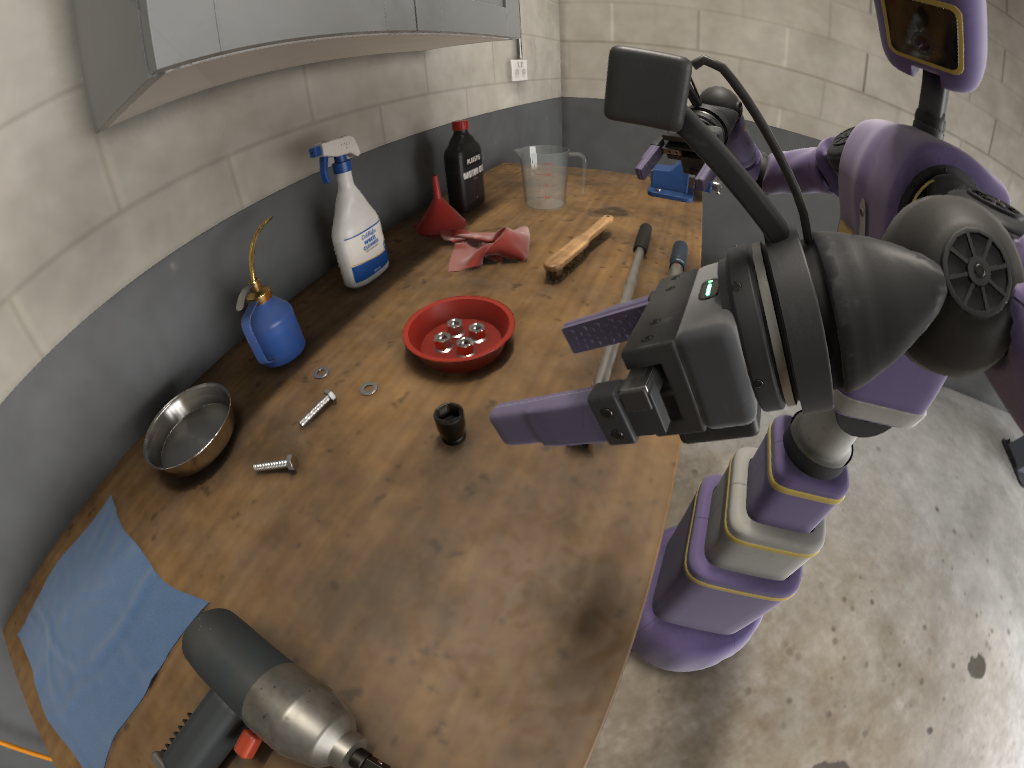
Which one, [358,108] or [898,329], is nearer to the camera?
[898,329]

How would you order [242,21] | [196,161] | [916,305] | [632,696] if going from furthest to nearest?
[632,696] > [196,161] > [242,21] > [916,305]

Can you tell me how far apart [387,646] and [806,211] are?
37.5 cm

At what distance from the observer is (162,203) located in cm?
40.7

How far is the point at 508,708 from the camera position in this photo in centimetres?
24.1

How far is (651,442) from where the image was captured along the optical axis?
42.0 cm

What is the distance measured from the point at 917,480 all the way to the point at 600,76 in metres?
2.402

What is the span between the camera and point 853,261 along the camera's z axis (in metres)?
0.090

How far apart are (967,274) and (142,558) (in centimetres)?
65.0

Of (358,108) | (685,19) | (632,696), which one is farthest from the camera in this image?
(685,19)

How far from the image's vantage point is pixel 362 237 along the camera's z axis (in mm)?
654

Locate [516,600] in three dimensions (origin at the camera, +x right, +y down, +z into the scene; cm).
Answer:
(0.4, 17.7, 30.8)

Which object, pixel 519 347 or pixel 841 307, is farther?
pixel 519 347

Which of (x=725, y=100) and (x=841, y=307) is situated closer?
(x=841, y=307)

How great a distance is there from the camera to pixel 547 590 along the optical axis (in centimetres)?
31.3

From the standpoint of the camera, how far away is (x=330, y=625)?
28.9 centimetres

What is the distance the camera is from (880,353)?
8.9cm

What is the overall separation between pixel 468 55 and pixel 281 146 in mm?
731

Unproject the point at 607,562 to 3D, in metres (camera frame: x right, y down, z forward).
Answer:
(0.082, 0.154, 0.328)

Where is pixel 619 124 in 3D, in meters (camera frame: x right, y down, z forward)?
(0.519, -1.252, 1.684)

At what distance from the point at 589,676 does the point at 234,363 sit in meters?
0.645

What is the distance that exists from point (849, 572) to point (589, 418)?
1598mm

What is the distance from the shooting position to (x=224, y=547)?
33.7 cm
